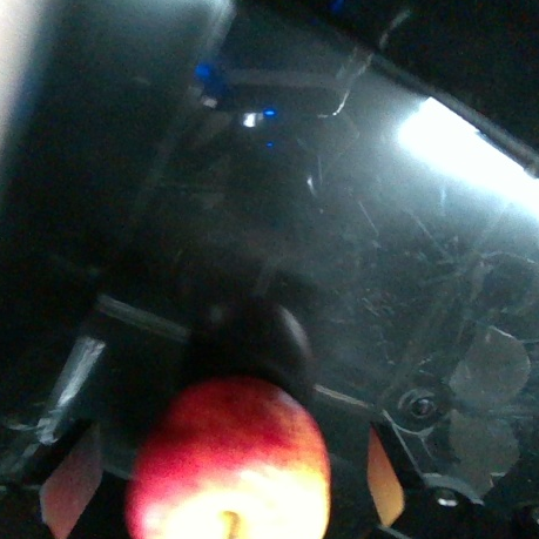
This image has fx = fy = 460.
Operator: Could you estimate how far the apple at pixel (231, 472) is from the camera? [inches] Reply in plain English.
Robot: It's roughly 5.3 inches from the lens.
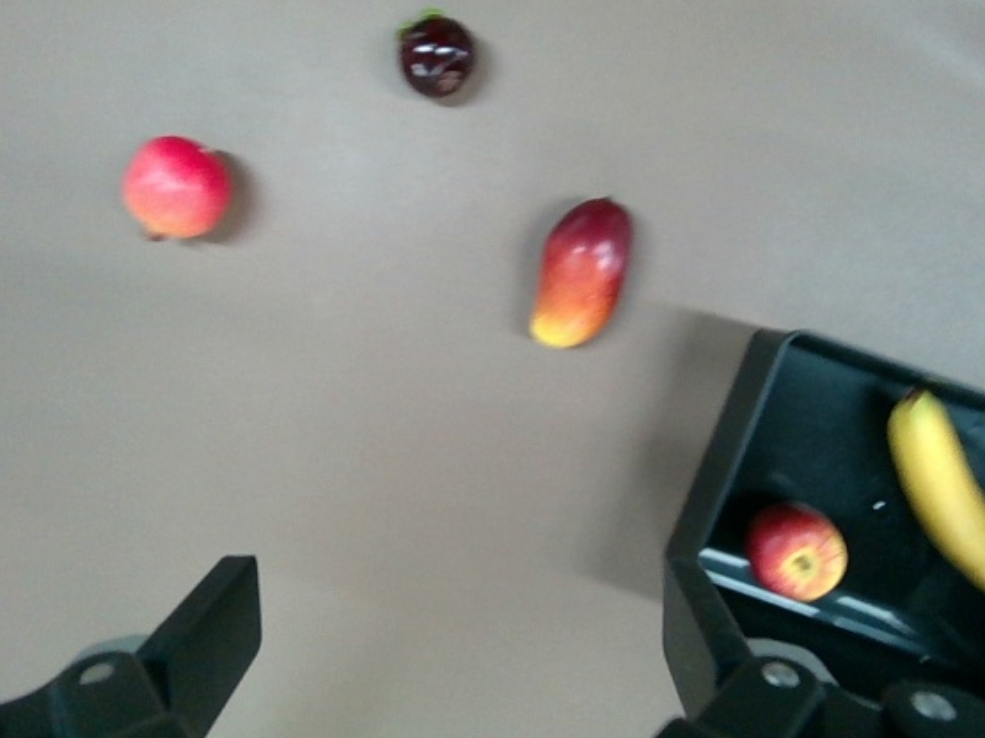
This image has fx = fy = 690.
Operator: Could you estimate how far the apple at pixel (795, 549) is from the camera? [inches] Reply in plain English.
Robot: It's roughly 20.2 inches from the lens.
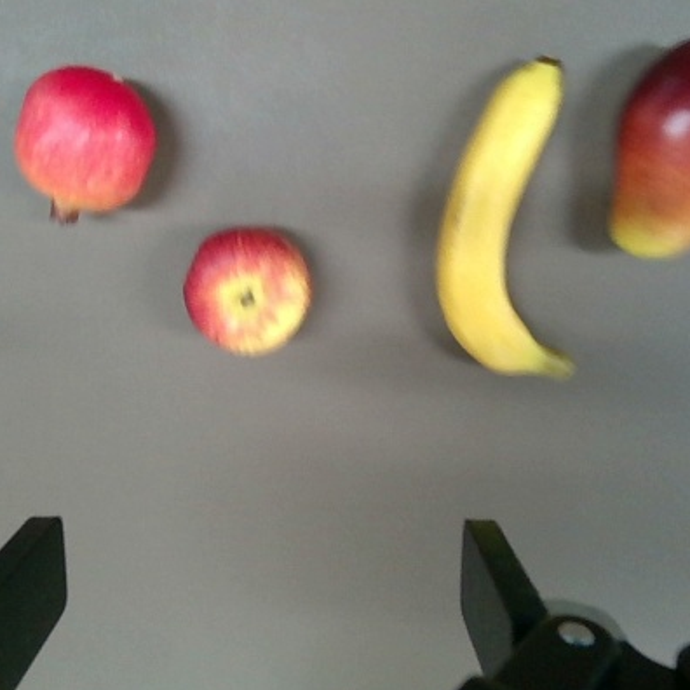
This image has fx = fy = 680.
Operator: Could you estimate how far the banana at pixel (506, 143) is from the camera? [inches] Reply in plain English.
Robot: It's roughly 14.7 inches from the lens.
